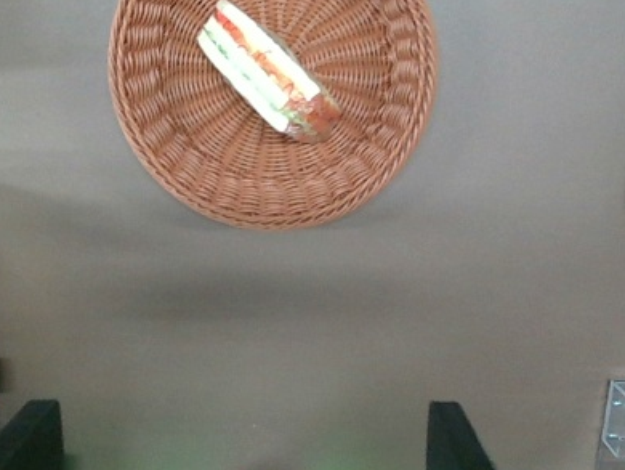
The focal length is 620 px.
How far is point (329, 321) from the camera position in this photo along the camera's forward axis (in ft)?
2.228

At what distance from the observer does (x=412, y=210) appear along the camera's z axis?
0.645 meters

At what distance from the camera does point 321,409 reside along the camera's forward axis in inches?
27.98

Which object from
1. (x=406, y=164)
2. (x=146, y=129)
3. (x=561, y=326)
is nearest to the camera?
(x=146, y=129)

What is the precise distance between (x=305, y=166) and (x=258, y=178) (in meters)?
0.048

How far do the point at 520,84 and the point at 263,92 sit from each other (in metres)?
0.268

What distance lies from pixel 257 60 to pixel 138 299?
0.301 m

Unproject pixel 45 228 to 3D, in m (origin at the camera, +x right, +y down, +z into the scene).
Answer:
(-0.280, -0.007, 0.643)

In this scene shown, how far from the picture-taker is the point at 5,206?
0.635 m

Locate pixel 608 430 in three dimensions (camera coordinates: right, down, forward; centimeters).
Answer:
(33.7, 22.2, 72.2)

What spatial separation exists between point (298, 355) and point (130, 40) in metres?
0.369

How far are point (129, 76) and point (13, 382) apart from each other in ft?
1.249

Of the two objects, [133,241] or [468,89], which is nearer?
[468,89]

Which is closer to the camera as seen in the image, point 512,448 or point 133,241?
point 133,241

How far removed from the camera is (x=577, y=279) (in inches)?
26.37

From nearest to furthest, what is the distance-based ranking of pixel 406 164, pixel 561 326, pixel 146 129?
pixel 146 129 < pixel 406 164 < pixel 561 326

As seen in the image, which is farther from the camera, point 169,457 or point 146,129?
point 169,457

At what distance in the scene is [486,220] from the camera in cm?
64.9

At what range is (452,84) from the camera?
608mm

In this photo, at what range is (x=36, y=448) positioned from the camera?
13.5 cm

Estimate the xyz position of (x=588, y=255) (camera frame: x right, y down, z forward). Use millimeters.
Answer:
(291, 22, 662)

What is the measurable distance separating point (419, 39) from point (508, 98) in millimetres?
128

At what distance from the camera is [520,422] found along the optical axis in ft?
2.359
